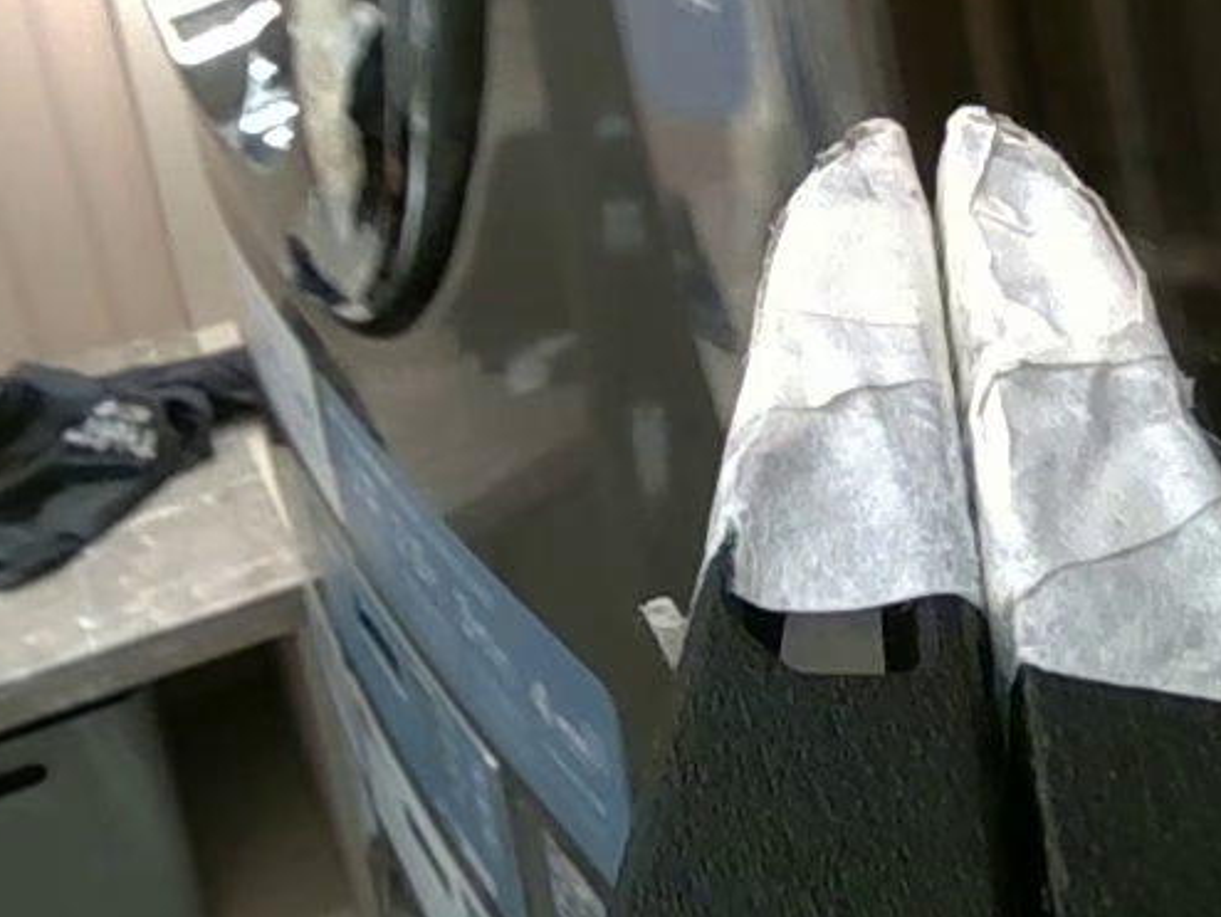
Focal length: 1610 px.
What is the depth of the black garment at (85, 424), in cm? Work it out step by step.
True size ~ 13.0 cm
Edge pixels: (60, 366), (127, 517)
Size in the image = sqrt((127 - 60)**2 + (517 - 366)**2) = 165 px
Depth = focal length * true size / size in the image = 1610 * 13.0 / 165 = 126.8 cm
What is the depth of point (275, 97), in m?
0.656
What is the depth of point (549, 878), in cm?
60.1
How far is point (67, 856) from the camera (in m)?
1.260
